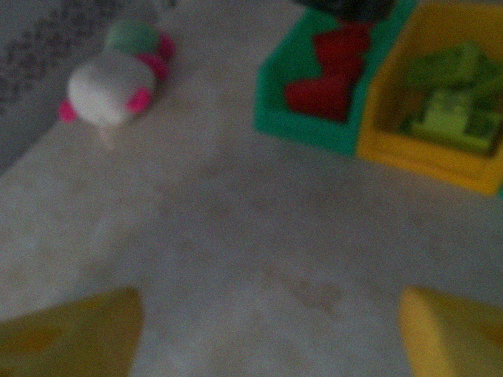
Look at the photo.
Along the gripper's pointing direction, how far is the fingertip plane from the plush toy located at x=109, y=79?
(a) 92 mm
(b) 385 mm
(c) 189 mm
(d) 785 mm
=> b
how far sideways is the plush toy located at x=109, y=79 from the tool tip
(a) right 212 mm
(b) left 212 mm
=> b
